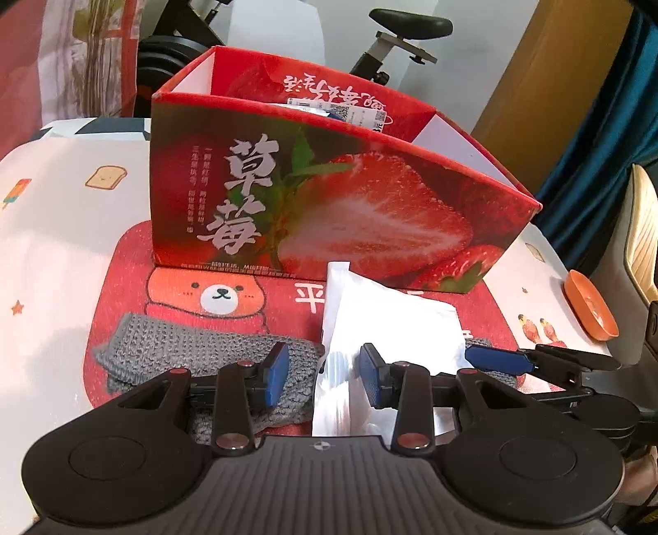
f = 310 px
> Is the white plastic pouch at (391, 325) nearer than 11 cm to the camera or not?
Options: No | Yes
No
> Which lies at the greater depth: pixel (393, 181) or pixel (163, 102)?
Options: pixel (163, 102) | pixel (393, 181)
pixel (393, 181)
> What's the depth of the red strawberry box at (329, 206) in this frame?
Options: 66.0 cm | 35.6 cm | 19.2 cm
19.2 cm
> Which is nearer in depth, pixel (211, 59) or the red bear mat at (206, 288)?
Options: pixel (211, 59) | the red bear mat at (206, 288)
the red bear mat at (206, 288)
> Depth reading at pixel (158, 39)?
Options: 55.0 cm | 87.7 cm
55.0 cm
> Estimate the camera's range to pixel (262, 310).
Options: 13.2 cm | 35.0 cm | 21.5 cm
21.5 cm
